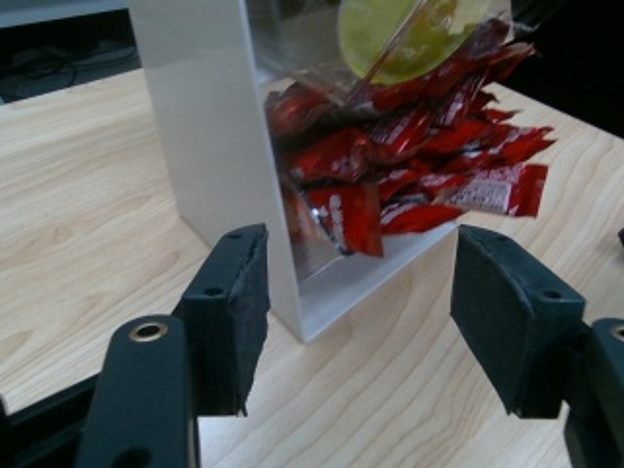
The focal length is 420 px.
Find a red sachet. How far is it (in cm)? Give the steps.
Pixel: (346, 203)
Edges: (342, 187), (346, 253)
Size in the image = √((346 - 342)² + (253 - 187)²) = 66 px
True size ≈ 2.5 cm
Depth = focal length · true size / size in the image = 420 · 2.5 / 66 = 15.9 cm
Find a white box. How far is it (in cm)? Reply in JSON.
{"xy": [205, 75], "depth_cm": 16.2}
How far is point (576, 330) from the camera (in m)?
0.070
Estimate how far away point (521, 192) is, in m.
0.166
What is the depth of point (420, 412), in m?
0.197
